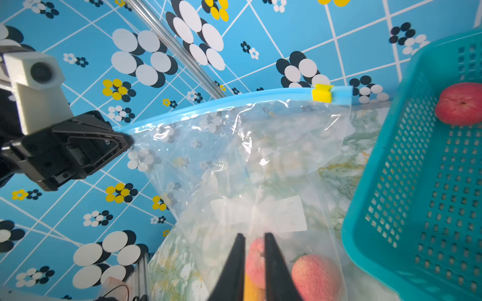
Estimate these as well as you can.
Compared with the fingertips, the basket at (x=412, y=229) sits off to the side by 22.1 centimetres right.
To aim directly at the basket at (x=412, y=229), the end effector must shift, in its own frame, down.
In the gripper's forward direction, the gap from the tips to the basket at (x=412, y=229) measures 9.9 centimetres.
